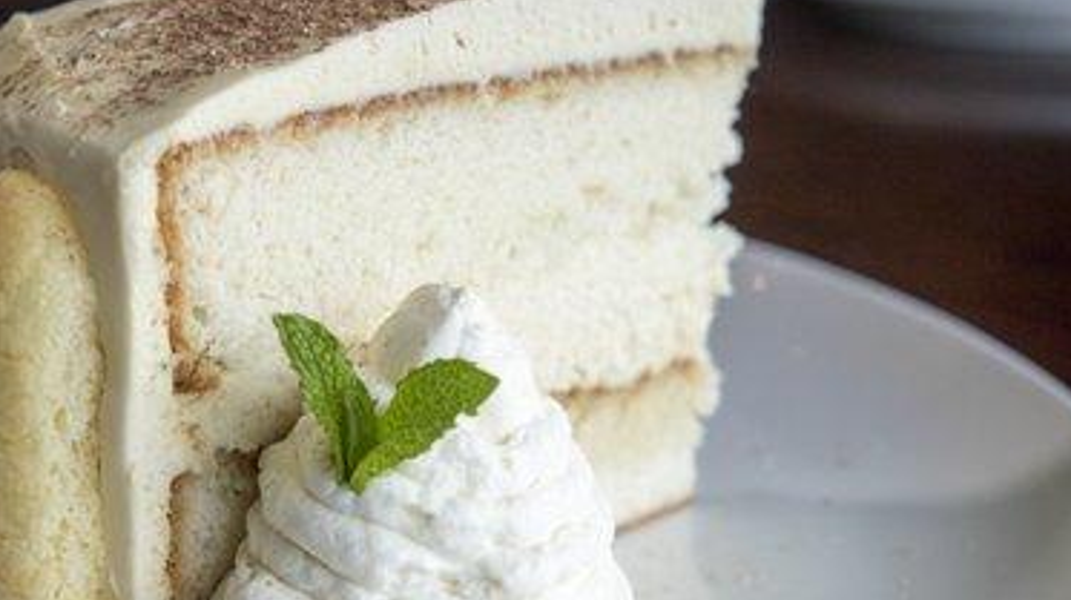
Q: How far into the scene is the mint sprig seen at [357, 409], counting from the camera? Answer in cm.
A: I'd estimate 34.1 cm.
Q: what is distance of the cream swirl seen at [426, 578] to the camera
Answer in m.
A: 0.337 m from the camera.
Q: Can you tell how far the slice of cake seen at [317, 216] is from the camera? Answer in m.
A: Roughly 0.361 m.
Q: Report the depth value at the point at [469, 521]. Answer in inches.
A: I'd estimate 13.3 in.
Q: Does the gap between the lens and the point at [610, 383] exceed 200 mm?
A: yep
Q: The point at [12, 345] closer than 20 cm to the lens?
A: nope
